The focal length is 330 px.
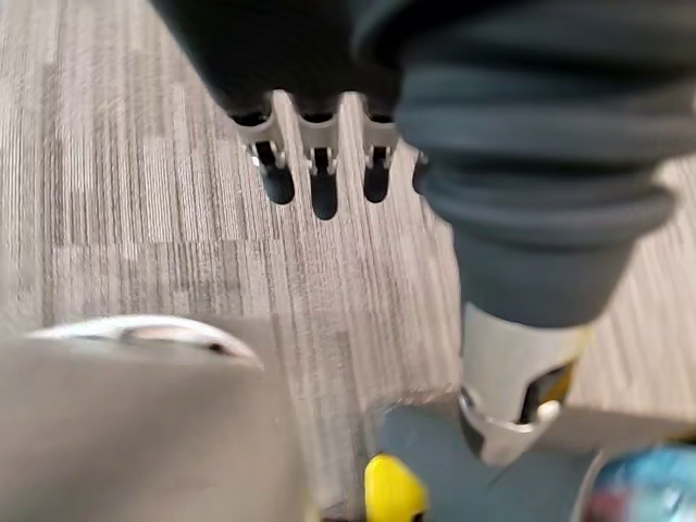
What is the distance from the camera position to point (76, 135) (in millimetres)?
469

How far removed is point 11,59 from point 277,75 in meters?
0.656

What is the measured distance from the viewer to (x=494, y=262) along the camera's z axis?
0.068m

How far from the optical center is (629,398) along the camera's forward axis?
0.933 meters

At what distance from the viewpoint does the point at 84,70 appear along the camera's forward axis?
48.6 cm

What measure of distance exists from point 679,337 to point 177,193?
5.120ft

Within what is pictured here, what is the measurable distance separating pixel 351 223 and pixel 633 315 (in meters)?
0.981

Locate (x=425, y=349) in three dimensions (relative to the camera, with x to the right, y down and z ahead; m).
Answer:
(0.137, 0.160, 0.661)

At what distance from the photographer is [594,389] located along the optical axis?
872mm

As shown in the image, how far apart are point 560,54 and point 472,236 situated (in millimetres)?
32

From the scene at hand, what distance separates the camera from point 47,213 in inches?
17.31

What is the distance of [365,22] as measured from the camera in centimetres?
5.0

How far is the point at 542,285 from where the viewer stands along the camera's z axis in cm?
6.9

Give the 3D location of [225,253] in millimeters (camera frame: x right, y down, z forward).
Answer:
(-213, -27, 527)

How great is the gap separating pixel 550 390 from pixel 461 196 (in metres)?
0.068

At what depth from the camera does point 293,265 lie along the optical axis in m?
0.573

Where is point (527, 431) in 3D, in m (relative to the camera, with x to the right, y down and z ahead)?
(0.058, 0.055, 0.113)

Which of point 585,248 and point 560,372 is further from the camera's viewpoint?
point 560,372

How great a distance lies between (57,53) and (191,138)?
0.688 feet

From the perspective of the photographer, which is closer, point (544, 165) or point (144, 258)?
point (544, 165)

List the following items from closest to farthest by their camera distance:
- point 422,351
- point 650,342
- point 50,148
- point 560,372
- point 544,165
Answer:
point 544,165 → point 560,372 → point 50,148 → point 422,351 → point 650,342

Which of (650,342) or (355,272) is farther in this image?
(650,342)

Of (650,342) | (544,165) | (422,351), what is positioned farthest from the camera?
(650,342)
